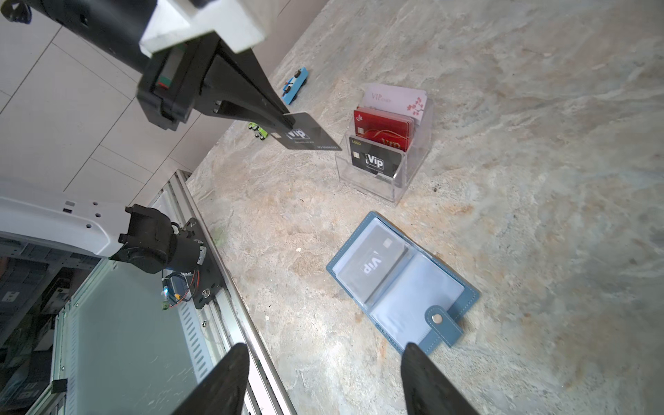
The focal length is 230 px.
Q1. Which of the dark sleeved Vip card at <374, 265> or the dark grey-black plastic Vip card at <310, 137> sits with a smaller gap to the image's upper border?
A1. the dark grey-black plastic Vip card

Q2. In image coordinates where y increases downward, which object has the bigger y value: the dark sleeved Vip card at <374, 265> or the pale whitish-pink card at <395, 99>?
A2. the dark sleeved Vip card

